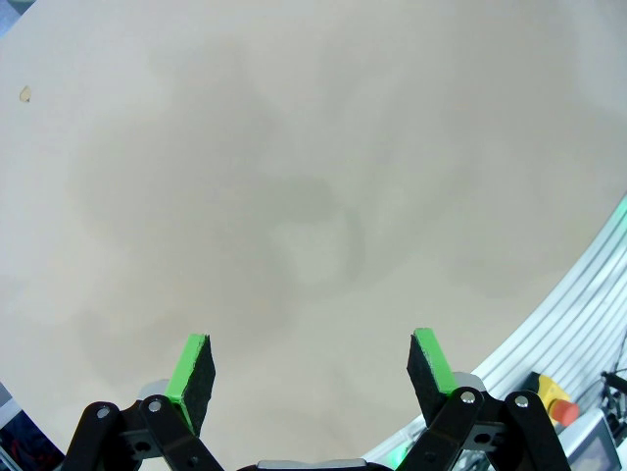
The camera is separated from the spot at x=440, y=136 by 285 millimeters.
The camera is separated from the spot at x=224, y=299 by 284 millimeters.
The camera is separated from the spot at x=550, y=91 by 290 millimeters.
